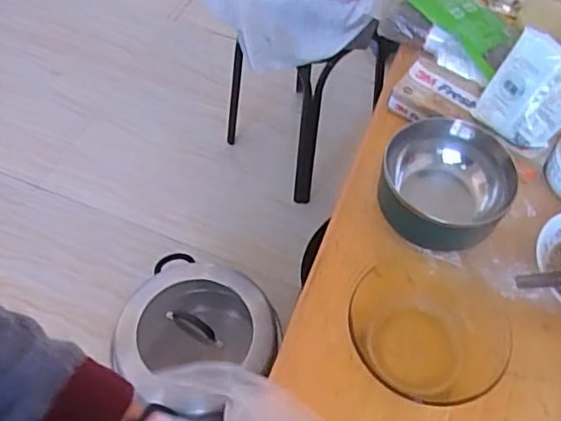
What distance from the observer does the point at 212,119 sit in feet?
6.153

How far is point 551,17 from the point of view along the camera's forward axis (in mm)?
904

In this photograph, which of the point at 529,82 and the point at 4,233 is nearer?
the point at 529,82

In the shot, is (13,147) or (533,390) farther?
(13,147)

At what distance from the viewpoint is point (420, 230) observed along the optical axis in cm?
70.9

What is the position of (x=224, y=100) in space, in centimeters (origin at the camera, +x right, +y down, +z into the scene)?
(-17.9, -35.2, 191.1)

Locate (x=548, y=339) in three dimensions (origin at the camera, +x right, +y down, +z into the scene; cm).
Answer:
(31.1, 15.0, 69.0)

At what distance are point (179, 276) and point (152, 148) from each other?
0.643m

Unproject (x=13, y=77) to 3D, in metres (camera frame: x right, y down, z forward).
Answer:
(-0.873, -0.433, 1.948)

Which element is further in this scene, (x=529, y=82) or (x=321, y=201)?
(x=321, y=201)

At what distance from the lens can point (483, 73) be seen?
0.845 metres

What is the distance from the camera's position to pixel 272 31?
3.921 ft

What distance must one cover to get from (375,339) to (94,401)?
37.7cm

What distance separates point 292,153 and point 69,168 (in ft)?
2.155

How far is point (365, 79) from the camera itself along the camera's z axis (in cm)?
183.5

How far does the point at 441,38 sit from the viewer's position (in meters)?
0.902

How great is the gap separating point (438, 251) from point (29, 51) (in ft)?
5.728

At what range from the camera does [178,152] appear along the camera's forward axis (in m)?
1.794

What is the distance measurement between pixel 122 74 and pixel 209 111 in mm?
376

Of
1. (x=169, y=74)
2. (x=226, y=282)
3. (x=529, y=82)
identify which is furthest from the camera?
(x=169, y=74)

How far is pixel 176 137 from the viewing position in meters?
1.831

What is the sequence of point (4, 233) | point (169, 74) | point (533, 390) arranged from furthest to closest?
point (169, 74) → point (4, 233) → point (533, 390)

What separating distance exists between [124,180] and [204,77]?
46.6 cm
